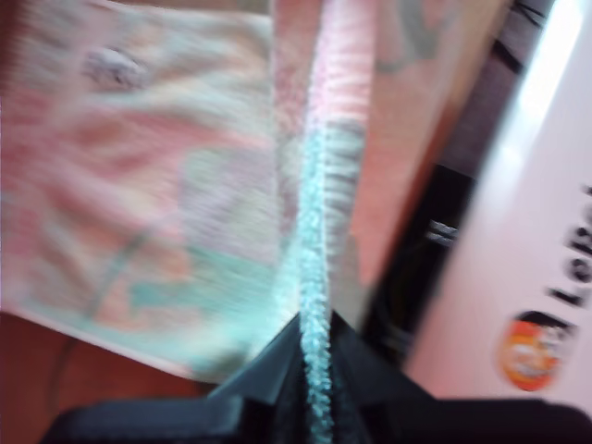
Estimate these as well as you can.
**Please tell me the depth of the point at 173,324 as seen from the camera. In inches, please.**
around 10.5 in

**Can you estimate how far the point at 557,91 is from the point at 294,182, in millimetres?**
around 179 mm

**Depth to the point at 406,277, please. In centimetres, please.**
around 26.7 cm

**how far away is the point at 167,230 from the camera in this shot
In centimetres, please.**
around 27.3 cm

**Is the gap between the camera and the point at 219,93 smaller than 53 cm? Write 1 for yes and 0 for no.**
1

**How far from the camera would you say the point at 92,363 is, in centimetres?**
around 26.9 cm

